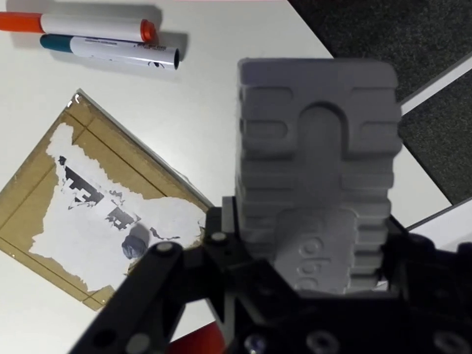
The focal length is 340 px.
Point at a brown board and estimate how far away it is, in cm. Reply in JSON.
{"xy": [79, 213], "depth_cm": 41.4}
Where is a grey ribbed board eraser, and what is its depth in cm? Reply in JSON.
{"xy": [319, 143], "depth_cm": 12.1}
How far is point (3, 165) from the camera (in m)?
0.393
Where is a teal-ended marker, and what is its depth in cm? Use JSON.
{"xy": [153, 55], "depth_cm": 28.0}
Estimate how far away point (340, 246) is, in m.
0.129
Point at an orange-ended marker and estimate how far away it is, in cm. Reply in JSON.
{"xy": [120, 28], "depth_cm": 27.5}
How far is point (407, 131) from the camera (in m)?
1.064
